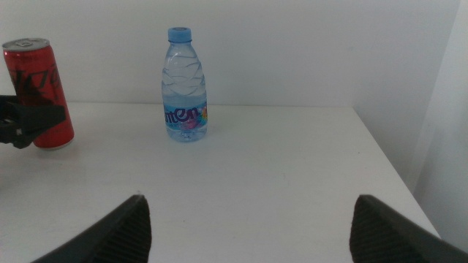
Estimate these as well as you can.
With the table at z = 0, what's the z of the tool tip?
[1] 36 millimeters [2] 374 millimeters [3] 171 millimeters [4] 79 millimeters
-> 3
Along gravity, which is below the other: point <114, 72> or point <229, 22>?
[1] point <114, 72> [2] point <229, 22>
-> 1
